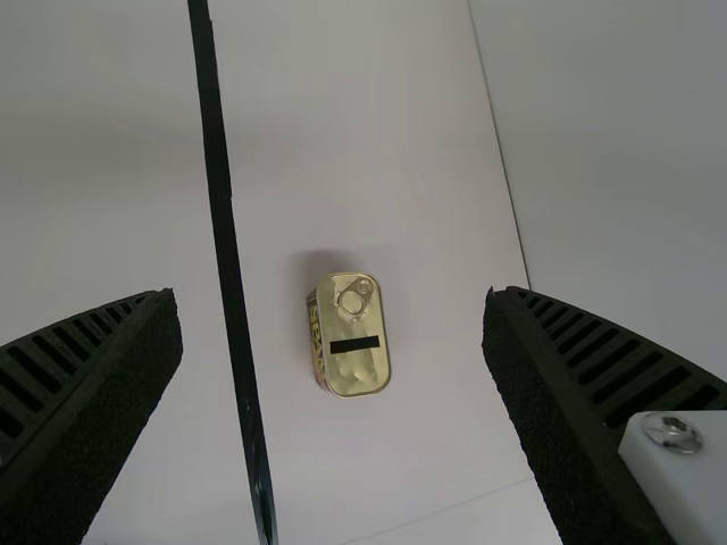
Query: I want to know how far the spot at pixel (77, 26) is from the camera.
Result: Around 0.382 metres.
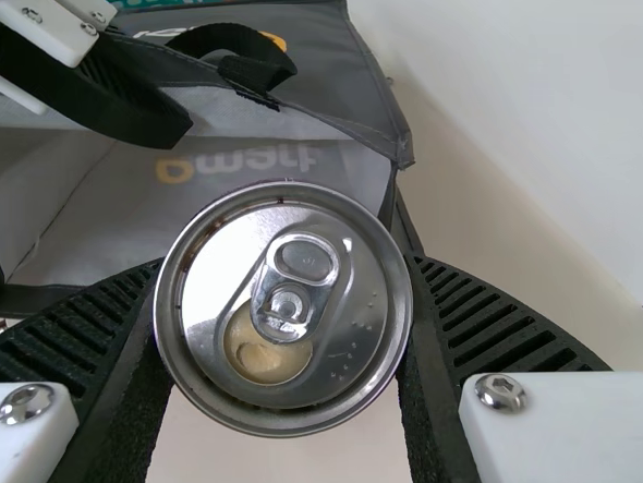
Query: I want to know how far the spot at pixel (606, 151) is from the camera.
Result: Around 0.376 metres.
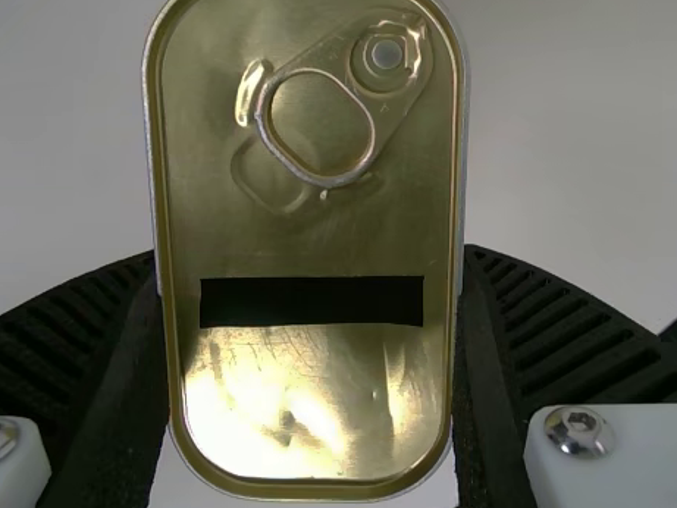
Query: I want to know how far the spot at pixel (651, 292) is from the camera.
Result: Around 0.268 metres.
